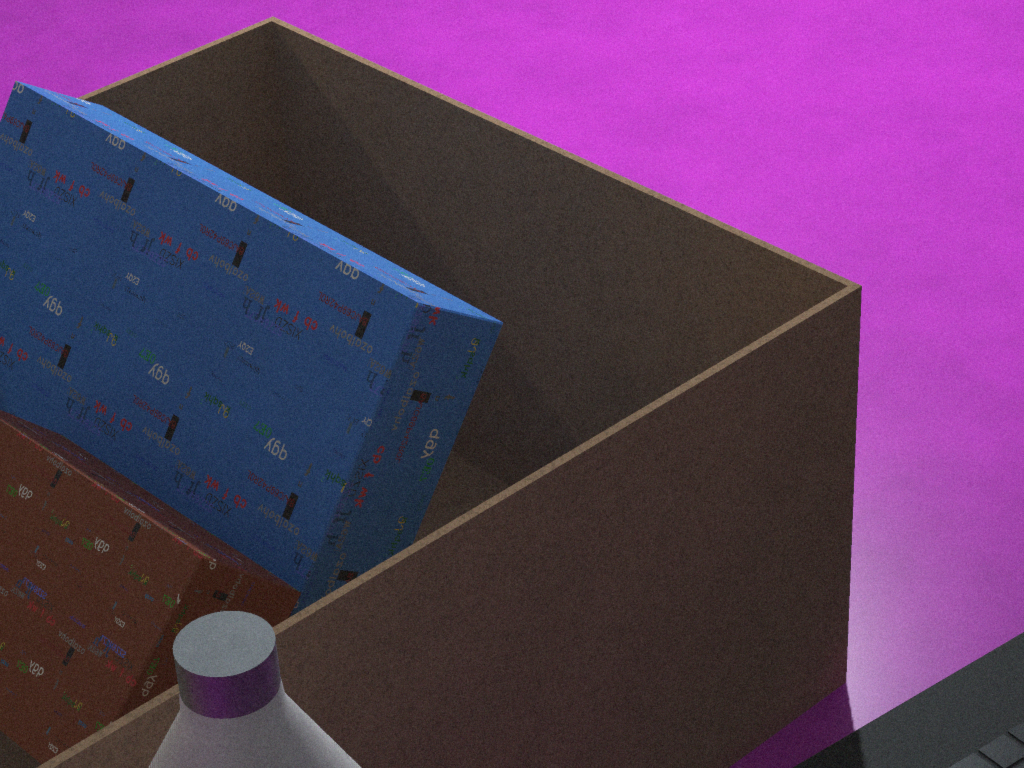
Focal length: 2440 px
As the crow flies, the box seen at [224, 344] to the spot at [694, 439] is 20.5 cm.
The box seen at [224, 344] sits 103.5 cm from the camera.
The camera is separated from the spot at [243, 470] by 101.8 cm.
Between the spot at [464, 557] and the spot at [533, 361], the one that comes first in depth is the spot at [464, 557].
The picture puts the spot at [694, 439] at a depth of 98.9 cm.
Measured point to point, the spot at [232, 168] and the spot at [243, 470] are 31.8 cm apart.
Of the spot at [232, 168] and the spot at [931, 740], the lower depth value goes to the spot at [931, 740].
